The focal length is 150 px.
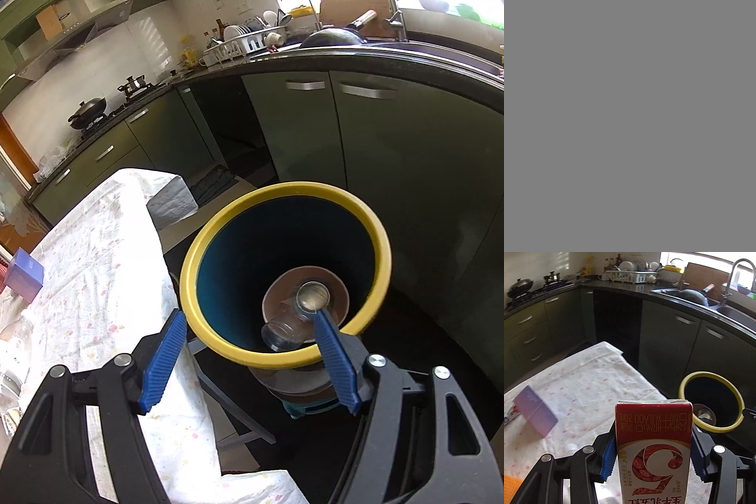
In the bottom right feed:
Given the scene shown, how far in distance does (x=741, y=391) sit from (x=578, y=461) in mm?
858

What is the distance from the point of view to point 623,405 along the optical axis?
92mm

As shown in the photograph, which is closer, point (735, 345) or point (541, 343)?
point (735, 345)

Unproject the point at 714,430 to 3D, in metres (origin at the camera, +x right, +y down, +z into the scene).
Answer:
(0.219, 0.139, 0.321)

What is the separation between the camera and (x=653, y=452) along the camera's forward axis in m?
0.087

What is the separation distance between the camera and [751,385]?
1.872 ft

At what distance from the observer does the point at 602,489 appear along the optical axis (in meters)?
0.199

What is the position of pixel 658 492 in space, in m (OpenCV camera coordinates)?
(0.018, 0.085, 0.083)

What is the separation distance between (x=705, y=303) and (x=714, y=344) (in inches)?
13.30

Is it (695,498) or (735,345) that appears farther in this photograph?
(735,345)

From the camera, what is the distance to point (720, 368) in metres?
0.685

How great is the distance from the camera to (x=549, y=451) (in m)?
0.244

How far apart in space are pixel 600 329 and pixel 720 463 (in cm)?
144.7

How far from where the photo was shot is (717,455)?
2.37 inches

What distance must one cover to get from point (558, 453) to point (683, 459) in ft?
0.851

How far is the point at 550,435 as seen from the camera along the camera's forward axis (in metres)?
0.269

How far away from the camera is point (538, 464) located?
60 mm

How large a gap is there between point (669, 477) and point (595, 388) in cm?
30.5

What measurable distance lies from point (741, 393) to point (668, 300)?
667 millimetres

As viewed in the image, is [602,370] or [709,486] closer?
[709,486]

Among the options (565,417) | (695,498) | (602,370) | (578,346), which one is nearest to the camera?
(695,498)

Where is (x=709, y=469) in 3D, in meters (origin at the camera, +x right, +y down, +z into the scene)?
(0.039, 0.047, 0.056)

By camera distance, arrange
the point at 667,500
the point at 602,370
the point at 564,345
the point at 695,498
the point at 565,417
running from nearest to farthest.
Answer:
the point at 667,500 → the point at 695,498 → the point at 565,417 → the point at 602,370 → the point at 564,345
